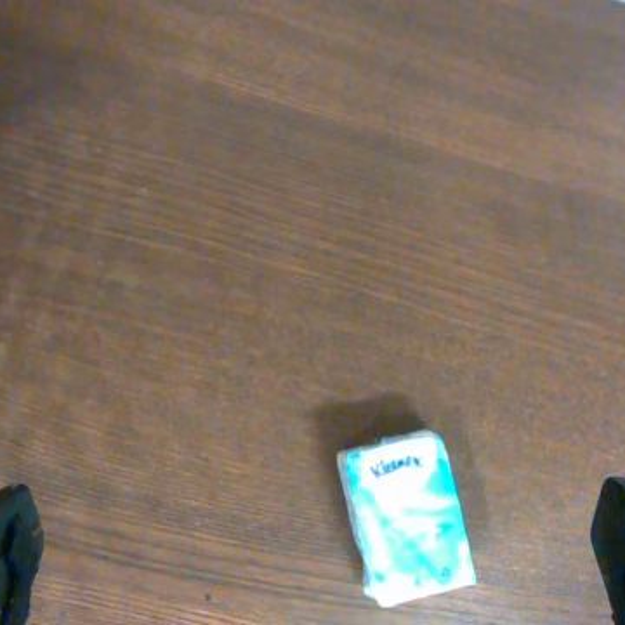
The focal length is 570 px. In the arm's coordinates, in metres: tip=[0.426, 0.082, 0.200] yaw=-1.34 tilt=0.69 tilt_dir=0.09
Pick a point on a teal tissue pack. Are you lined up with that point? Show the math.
Teal tissue pack: at (394, 471)
Spot straight below the gripper: (274, 464)
Gap right in the image ≈ 0.058 m
Gap up in the image ≈ -0.001 m
Image right, in the arm's axes = (cos(yaw), sin(yaw)) = (cos(-1.34), sin(-1.34)) = (0.229, -0.973)
Image up, in the arm's axes = (-sin(yaw), cos(yaw)) = (0.973, 0.229)
Move = gap right × image right + gap up × image up = 0.058 × (0.229, -0.973) + (-0.001) × (0.973, 0.229) = (0.012, -0.057) m
Goal = tip + move = (0.426, 0.082) + (0.012, -0.057) = (0.438, 0.025) m
Distance to move = √(0.012² + (-0.057)²) = 0.058 m
Lined up (within 0.02 m)? 0.058 ≥ 0.02, so no
